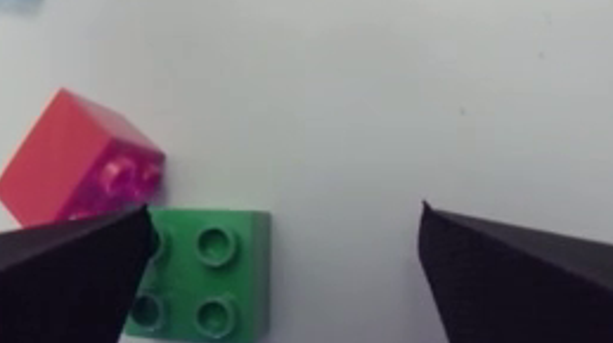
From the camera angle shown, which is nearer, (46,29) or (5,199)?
(5,199)

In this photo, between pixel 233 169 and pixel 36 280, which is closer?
pixel 36 280

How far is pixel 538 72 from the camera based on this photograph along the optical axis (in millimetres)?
129

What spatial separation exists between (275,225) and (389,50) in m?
0.053

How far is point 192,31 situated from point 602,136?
0.372 ft

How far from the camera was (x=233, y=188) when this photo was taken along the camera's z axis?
0.444 ft

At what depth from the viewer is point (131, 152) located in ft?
0.394

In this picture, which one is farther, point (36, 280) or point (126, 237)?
point (126, 237)

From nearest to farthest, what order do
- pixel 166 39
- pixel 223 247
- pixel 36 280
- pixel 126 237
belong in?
pixel 36 280
pixel 126 237
pixel 223 247
pixel 166 39

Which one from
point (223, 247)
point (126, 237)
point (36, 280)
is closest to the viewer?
point (36, 280)

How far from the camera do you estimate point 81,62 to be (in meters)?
0.143

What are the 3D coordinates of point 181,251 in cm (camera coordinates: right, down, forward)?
(-2.8, 1.9, 11.9)

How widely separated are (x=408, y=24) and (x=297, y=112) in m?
0.037

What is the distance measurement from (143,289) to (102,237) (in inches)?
1.60

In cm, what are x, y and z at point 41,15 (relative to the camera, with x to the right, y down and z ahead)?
(-8.2, -4.6, 14.6)

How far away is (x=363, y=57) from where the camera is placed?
0.440 feet

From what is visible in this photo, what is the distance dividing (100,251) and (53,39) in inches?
3.63

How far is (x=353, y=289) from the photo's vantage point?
0.130m

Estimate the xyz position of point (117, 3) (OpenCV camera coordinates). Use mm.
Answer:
(-55, -48, 143)

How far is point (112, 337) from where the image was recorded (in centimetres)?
8.7

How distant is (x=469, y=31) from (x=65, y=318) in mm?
114

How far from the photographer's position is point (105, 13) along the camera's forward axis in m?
0.143

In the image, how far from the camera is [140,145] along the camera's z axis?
0.404 ft
